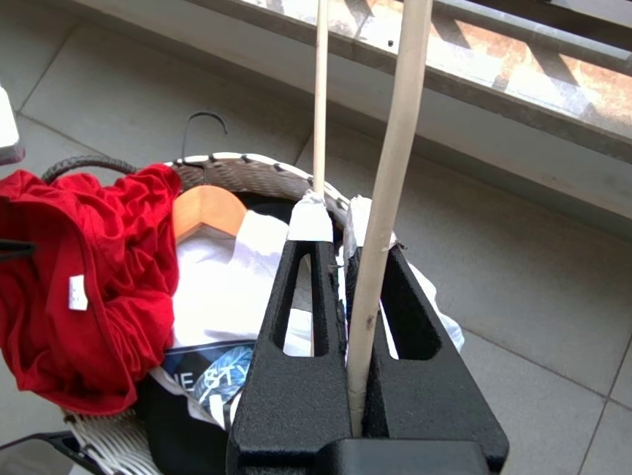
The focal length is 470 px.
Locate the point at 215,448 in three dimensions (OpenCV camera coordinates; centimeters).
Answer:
(-9.6, 19.9, 45.0)

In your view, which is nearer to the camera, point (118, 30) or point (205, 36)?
point (205, 36)

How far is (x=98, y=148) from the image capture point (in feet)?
2.98

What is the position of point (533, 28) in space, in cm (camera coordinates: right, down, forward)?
(24.6, -23.7, 54.3)

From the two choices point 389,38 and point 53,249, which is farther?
point 389,38

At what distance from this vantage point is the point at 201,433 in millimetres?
452

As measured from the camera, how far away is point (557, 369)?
0.71 meters

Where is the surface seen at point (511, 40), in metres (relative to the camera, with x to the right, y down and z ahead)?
(0.222, -0.225, 0.546)

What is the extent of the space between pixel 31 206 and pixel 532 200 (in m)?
0.69

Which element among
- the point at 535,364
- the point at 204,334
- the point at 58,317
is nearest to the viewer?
the point at 58,317

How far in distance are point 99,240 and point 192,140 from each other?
524 mm

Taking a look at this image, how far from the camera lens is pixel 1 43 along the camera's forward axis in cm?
99.0

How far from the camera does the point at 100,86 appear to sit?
932 millimetres

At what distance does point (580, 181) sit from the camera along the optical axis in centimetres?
64.0

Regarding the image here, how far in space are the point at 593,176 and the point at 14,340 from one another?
666 mm

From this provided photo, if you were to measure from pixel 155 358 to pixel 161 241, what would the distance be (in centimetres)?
11.4

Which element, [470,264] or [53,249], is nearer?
[53,249]

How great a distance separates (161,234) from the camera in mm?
467

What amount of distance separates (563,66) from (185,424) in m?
0.55

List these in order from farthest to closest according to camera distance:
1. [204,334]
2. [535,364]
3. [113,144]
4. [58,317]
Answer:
[113,144] > [535,364] > [204,334] > [58,317]

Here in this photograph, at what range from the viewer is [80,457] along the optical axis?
529 mm

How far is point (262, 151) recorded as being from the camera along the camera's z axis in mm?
855

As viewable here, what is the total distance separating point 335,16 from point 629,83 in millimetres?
337
